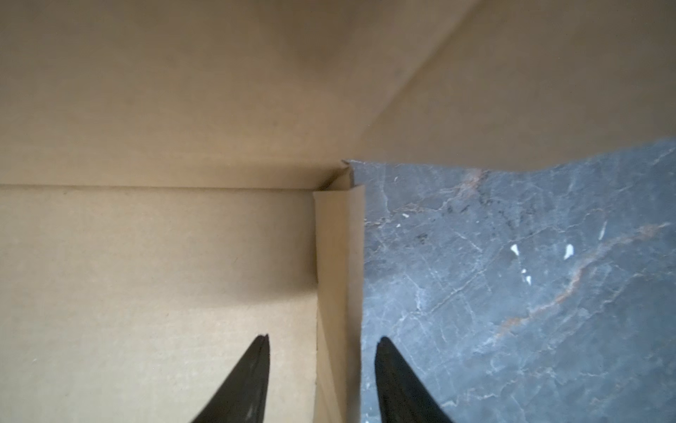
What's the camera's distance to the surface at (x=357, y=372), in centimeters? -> 9 cm
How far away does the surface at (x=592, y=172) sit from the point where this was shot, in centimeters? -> 17 cm
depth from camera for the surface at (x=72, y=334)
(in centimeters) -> 11 cm
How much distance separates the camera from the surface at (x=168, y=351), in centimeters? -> 12 cm
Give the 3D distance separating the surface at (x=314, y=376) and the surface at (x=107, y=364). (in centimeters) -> 10 cm
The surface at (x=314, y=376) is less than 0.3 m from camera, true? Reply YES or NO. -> YES
